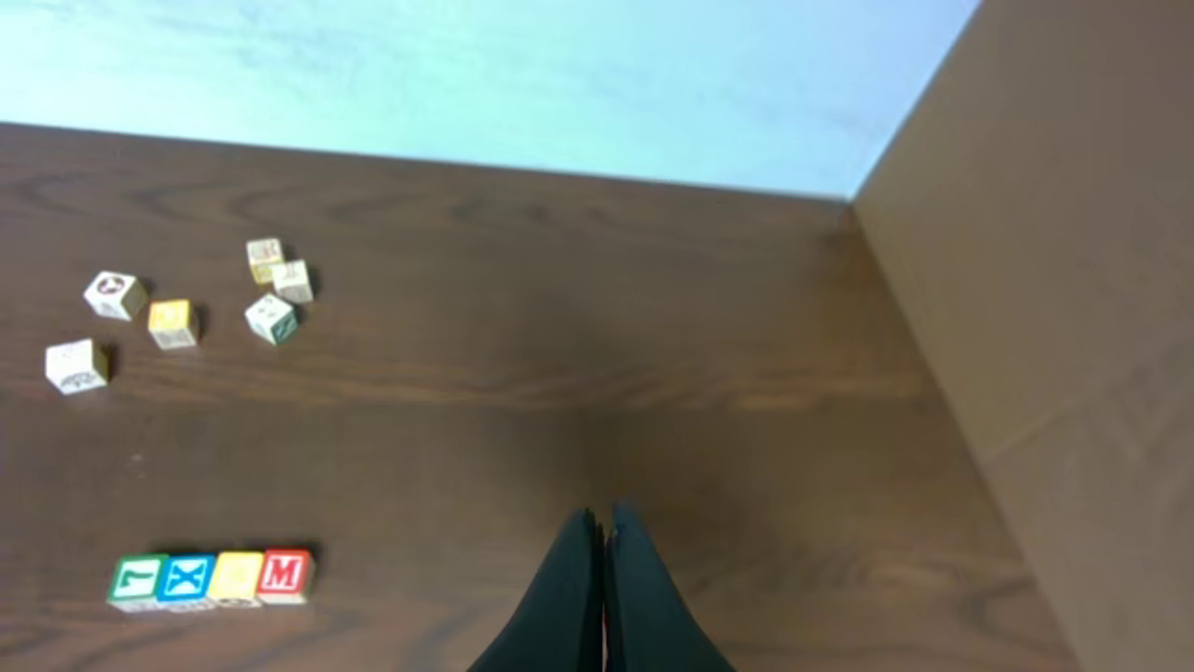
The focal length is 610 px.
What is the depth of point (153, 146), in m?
0.69
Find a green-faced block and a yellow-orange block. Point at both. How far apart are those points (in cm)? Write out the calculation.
Green-faced block: pixel (138, 568), depth ≈ 41.6 cm
Yellow-orange block: pixel (237, 566), depth ≈ 42.8 cm
Offset across the image ≈ 6.2 cm
Depth offset = 42.8 − 41.6 = 1.2 cm
Straight-line distance = √(offset across the image² + depth offset²) = √(6.2² + 1.2²) = 6.3 cm
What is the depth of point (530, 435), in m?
0.56
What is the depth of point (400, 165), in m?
0.74
